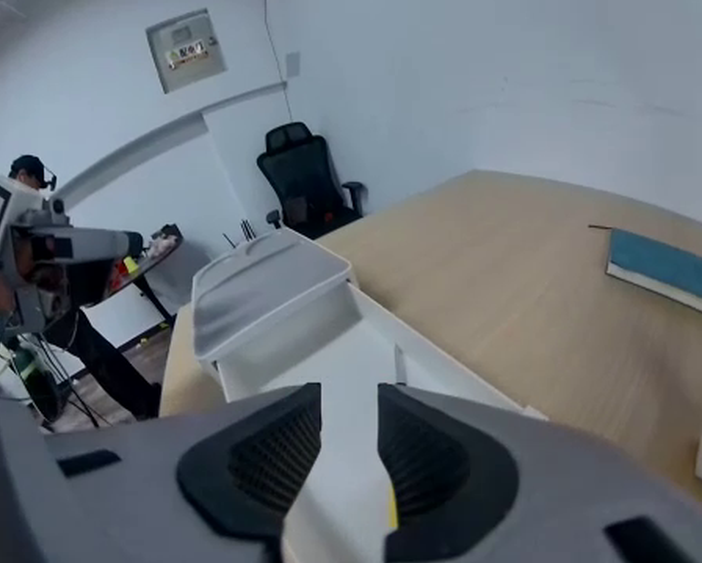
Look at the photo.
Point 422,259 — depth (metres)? The camera is 0.389 metres from point 422,259.
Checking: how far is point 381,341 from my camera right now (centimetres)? Estimated at 26.0 centimetres.
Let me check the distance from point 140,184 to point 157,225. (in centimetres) Roughly 33.2 centimetres in a straight line.
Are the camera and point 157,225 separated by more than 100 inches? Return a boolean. false
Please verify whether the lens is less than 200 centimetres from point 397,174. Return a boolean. true
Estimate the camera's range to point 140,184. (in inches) Roughly 50.0 inches.
